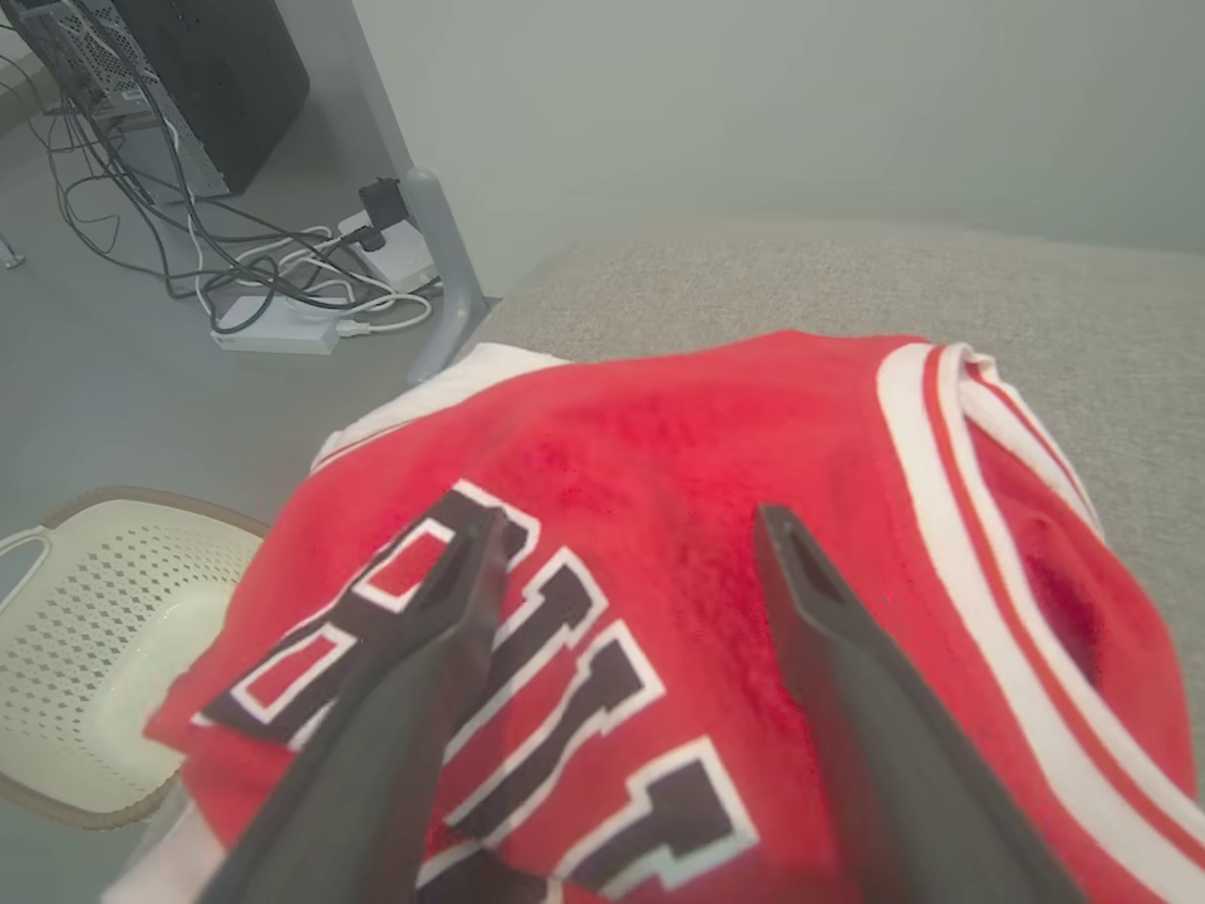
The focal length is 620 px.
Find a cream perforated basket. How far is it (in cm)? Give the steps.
Position in the image: (54, 652)
Endpoints: (19, 803), (133, 489)
Apparent size = sqrt((133 - 19)^2 + (803 - 489)^2) = 334 px
Real size: about 25.0 cm
Depth = focal length * real size / apparent size = 620 * 25.0 / 334 = 46.4 cm
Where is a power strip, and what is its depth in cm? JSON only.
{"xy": [278, 334], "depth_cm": 82.6}
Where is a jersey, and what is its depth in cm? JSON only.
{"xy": [719, 502], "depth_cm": 12.1}
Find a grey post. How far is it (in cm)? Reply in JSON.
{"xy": [444, 239], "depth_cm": 67.0}
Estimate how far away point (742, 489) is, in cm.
12.3
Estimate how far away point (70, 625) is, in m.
0.519
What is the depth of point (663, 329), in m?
0.276
